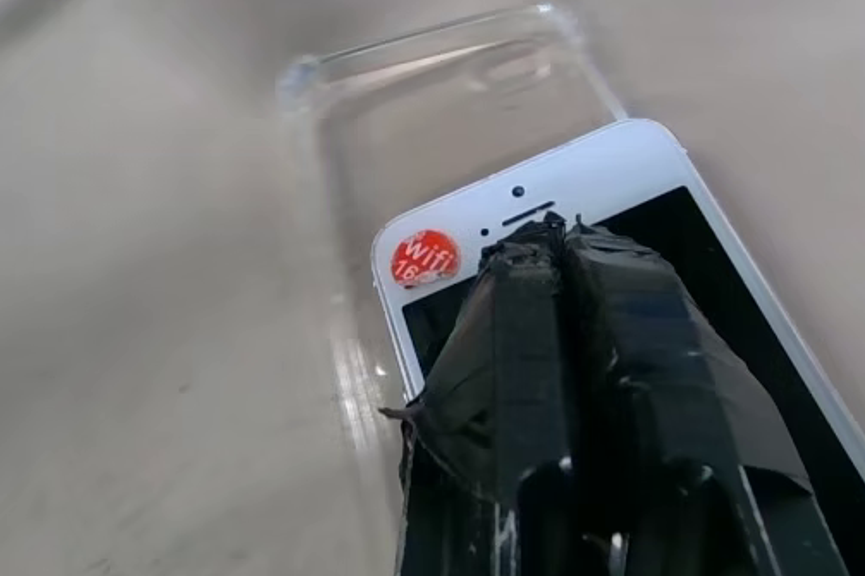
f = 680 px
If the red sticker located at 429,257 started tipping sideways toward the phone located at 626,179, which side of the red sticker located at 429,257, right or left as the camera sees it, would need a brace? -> Right
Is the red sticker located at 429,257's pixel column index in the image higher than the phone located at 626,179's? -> No
